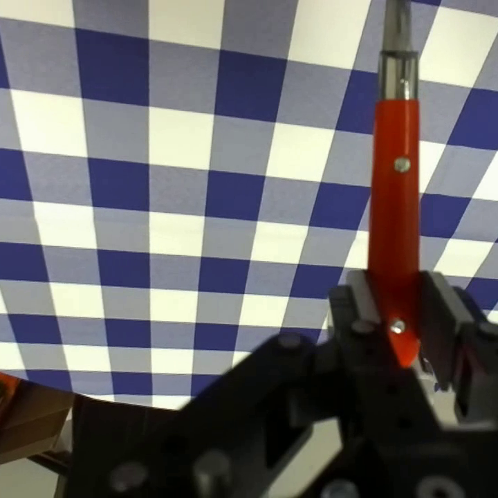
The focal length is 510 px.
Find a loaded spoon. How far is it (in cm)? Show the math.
Pixel: (393, 183)
Edge pixels: (371, 183), (419, 183)
Size in pixels = 419 - 371 = 48 px
True size ≈ 1.5 cm
Distance = focal length · true size / size in pixels = 510 · 1.5 / 48 = 15.9 cm
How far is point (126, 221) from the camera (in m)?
0.38
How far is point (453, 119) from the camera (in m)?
0.34
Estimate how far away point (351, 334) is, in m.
0.13
